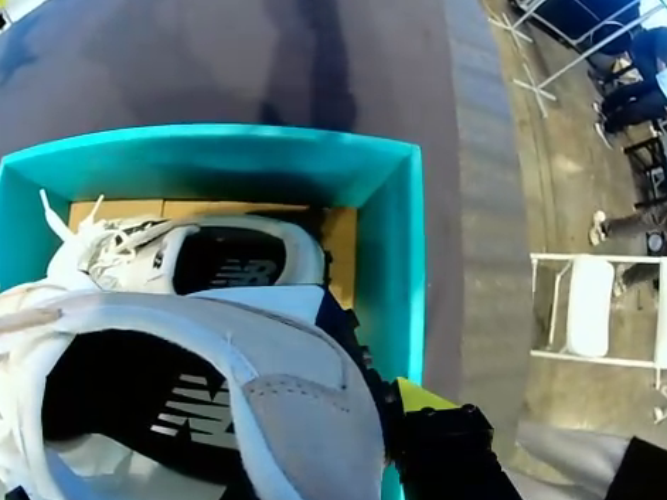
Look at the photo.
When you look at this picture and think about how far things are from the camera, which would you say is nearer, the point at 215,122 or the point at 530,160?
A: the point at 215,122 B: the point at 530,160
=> A
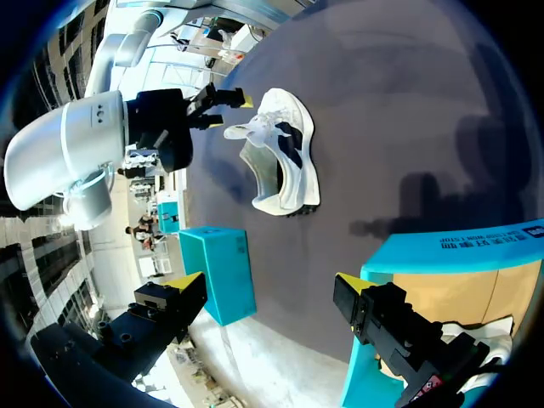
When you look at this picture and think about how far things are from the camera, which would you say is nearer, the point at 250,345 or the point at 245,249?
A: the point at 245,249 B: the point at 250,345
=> A
